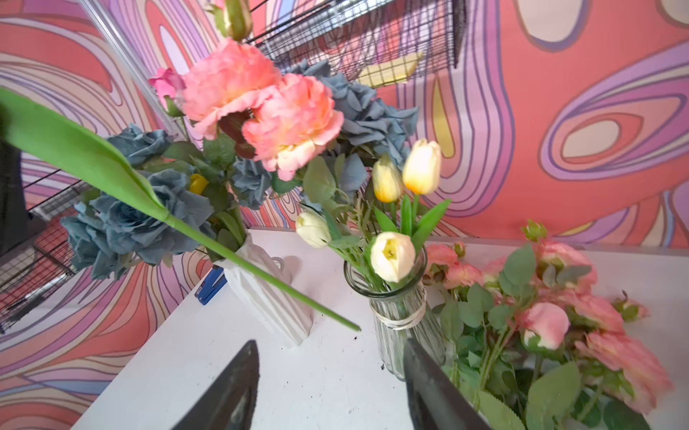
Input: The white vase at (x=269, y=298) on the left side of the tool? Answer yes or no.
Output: Yes.
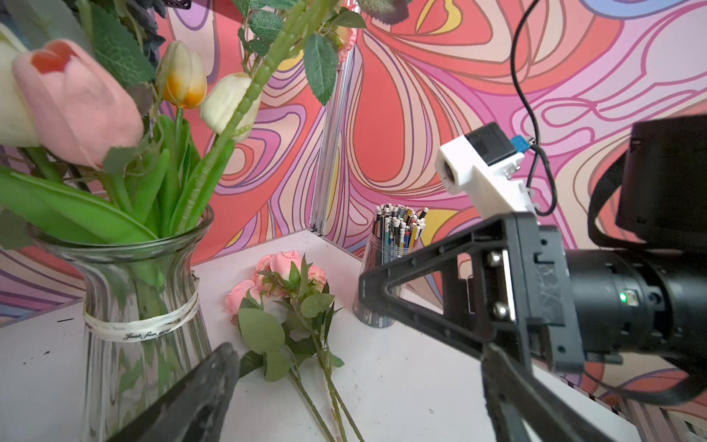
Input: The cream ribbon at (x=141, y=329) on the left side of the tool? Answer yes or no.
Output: Yes.
